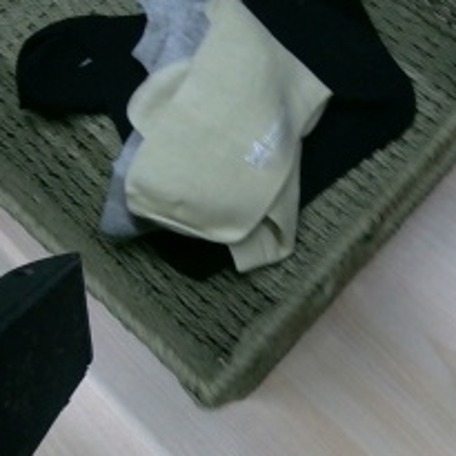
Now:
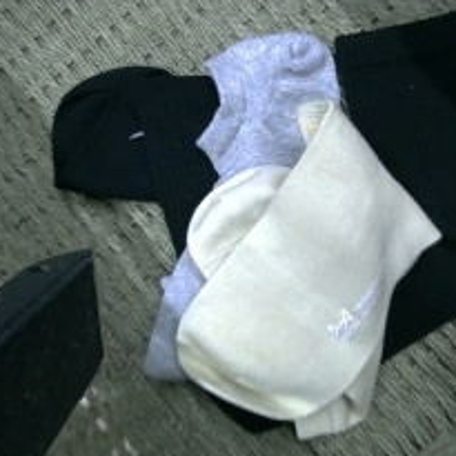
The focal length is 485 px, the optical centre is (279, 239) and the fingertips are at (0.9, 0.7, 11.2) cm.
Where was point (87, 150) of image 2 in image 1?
[45, 78]
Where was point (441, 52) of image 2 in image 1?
out of view
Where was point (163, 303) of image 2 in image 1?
[114, 177]
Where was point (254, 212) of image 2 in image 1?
[178, 82]
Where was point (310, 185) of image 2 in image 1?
[216, 50]
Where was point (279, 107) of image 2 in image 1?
[197, 25]
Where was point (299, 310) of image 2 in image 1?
[219, 146]
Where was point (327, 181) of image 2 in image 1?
[229, 45]
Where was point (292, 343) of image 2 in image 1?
[217, 173]
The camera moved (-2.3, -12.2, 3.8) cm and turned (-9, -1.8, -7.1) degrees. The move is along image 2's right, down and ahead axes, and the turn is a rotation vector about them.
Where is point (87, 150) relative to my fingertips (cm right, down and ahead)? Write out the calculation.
Match in image 1: (45, 78)
Lens distortion: small
Without the rotation = (45, 78) rotated by (9, 1.8, 7.1) degrees = (75, -38)
Shift in y = -38 - 150 = -188 px
Pixels from centre = -38 - 239 = -277 px
Depth = (focal length * move down - pixels from centre * move ahead) / shift = (485 * (-12.2) - (-277) * 3.8) / (-188) = (-5917 - (-1052.6)) / (-188) = -4864.4 / (-188) = 25.9 cm
Right of the camera = (x - centre x) * depth / focal length = (87 - 279) * 25.9 / 485 = -10.3 cm
Down from the camera = (y - centre y) * depth / focal length = (150 - 239) * 25.9 / 485 = -4.8 cm
Offset = (right, down, depth) - fingertips = (-10.3, -4.8, 25.9) - (0.9, 0.7, 11.2) = (-11.2, -5.5, 14.7) cm
If I closed now, would that point be between the fingertips? no
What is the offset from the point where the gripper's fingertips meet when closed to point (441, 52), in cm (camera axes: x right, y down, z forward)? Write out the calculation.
Match in image 1: out of view, so can't triangulate
Estimated depth ~ 25.0 cm
Right of the camera = (x - centre x) * depth / focal length = (441 - 279) * 25.0 / 485 = 8.4 cm
Down from the camera = (y - centre y) * depth / focal length = (52 - 239) * 25.0 / 485 = -9.6 cm
Offset = (right, down, depth) - fingertips = (8.4, -9.6, 25.0) - (0.9, 0.7, 11.2) = (7.5, -10.3, 13.8) cm
If I closed now, would that point be between the fingertips? no
